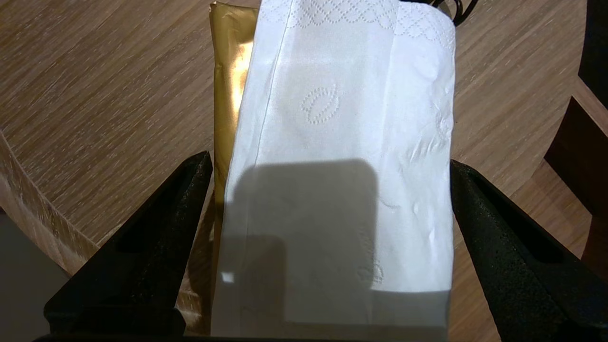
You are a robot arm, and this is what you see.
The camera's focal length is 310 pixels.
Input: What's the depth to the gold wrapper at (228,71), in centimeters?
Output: The depth is 11.5 cm.
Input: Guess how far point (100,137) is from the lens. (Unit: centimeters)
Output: Depth: 18.1 cm.
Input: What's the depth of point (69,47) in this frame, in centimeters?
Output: 18.0 cm, roughly.
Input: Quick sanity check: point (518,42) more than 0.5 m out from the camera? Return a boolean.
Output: False
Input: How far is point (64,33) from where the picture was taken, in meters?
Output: Around 0.180 m.
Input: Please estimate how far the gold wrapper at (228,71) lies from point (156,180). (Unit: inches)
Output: Around 3.9 in, point to point.
